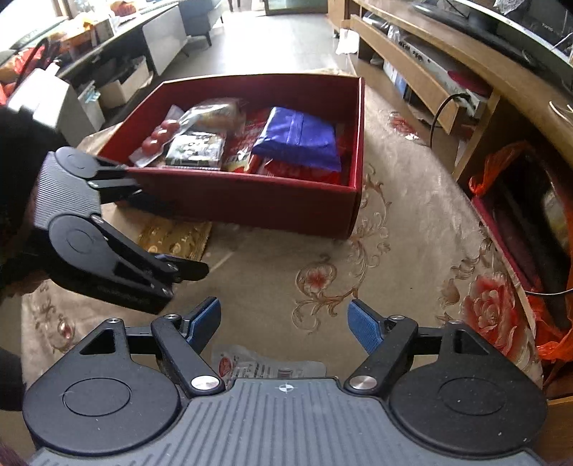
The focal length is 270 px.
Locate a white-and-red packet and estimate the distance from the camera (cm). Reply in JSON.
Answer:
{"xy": [265, 365], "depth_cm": 18.3}

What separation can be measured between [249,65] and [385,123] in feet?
3.637

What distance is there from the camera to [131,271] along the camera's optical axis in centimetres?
13.4

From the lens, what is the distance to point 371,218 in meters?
0.243

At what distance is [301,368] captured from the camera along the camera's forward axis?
184 mm

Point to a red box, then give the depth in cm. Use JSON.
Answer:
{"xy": [251, 200], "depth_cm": 21.0}

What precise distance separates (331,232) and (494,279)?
17.0 centimetres

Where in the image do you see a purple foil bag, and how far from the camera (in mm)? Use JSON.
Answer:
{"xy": [301, 143], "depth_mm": 223}

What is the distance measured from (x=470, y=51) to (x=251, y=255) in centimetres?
43.6

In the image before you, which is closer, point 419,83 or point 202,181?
point 202,181

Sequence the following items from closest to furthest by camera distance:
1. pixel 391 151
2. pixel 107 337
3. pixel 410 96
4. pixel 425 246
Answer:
pixel 107 337 → pixel 425 246 → pixel 391 151 → pixel 410 96

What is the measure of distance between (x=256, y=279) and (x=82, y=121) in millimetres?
672

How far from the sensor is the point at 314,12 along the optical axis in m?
1.811

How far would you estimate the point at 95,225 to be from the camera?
13.4cm

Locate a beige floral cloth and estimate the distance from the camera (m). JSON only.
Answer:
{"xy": [412, 251], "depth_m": 0.223}

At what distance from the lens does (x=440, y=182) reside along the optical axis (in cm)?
25.8

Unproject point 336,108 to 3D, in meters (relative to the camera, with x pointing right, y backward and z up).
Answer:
(0.061, -0.293, 0.163)

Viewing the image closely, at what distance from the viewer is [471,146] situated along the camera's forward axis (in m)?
0.339

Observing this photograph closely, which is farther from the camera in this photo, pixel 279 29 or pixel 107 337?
pixel 279 29

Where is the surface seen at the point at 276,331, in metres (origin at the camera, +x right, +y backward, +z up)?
(-0.008, -0.202, -0.069)

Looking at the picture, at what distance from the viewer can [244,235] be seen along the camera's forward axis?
0.807 ft

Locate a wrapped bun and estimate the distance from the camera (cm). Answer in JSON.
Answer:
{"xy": [215, 114], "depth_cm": 27.3}
